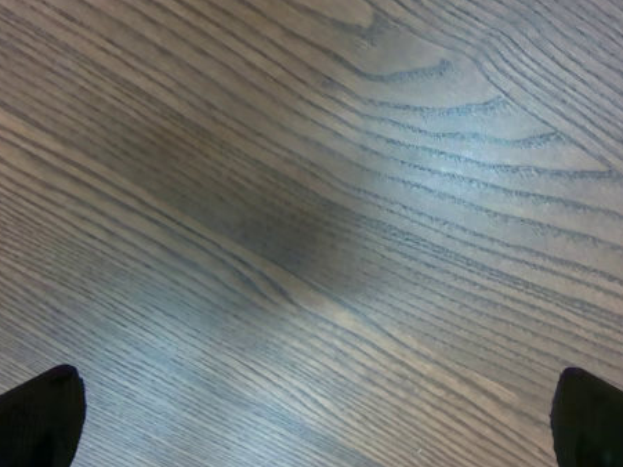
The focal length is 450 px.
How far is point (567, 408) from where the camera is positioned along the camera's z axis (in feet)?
0.285

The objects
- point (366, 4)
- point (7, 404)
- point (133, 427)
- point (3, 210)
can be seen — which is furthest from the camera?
point (133, 427)

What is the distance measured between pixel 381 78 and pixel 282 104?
4.7 centimetres

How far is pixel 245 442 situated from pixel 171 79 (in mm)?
192

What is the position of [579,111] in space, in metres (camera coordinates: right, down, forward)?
(0.124, -0.057, 0.206)

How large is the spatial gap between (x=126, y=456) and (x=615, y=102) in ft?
1.012

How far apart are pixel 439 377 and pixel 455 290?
0.049 m

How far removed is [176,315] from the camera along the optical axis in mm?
229

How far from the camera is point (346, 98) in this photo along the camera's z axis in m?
0.205

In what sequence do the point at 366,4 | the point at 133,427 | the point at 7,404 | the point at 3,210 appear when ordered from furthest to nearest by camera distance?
the point at 133,427 > the point at 3,210 > the point at 366,4 > the point at 7,404

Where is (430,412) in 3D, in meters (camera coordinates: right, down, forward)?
(0.064, 0.097, 0.242)

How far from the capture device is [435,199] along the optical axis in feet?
0.706

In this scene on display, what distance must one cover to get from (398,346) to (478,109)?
4.83 inches

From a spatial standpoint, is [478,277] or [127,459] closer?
[478,277]

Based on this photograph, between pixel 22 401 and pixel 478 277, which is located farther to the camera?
pixel 478 277

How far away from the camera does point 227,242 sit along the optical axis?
220 millimetres

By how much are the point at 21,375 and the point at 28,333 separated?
2.5cm

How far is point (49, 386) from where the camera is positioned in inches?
3.23

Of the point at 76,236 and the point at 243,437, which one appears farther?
the point at 243,437

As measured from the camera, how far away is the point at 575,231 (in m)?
0.219

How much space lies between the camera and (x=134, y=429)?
0.800ft

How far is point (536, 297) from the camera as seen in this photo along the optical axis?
22.6 centimetres

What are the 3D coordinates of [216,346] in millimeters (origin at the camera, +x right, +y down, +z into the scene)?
(-49, 58, 232)
